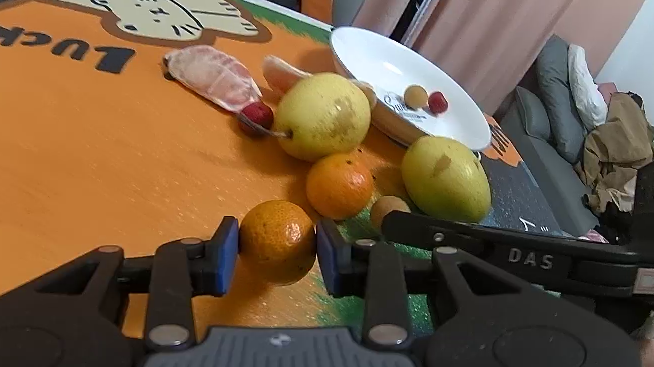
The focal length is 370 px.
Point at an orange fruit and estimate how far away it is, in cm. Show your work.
Pixel: (339, 189)
Opposite edges: (318, 160), (360, 211)
Size in pixels = √((360 - 318)² + (211 - 160)²) = 66 px
Physical size ≈ 4.1 cm
Depth = focal length · physical size / size in pixels = 370 · 4.1 / 66 = 23.0 cm
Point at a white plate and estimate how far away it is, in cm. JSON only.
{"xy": [367, 55], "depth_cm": 42.7}
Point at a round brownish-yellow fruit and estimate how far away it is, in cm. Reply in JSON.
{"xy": [445, 179], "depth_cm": 24.5}
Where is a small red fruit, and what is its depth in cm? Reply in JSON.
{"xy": [437, 103], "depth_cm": 40.6}
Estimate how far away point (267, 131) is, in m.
0.242
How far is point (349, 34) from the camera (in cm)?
40.9
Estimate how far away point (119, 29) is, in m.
0.309
